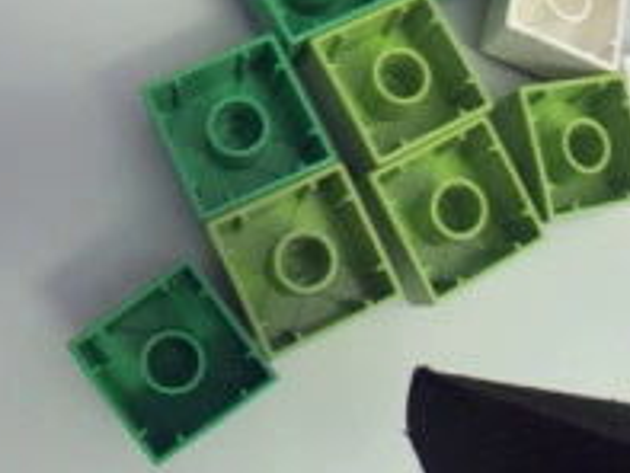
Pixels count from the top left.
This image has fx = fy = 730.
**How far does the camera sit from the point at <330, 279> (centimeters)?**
Roughly 15.7cm from the viewpoint.

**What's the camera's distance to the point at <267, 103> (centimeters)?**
Around 16.2cm.

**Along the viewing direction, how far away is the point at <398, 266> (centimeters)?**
The camera is 16.1cm from the point at <398, 266>.

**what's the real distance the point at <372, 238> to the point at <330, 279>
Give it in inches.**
About 0.5in apart.

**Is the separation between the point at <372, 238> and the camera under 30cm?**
yep

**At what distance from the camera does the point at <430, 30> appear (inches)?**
Roughly 6.4in.

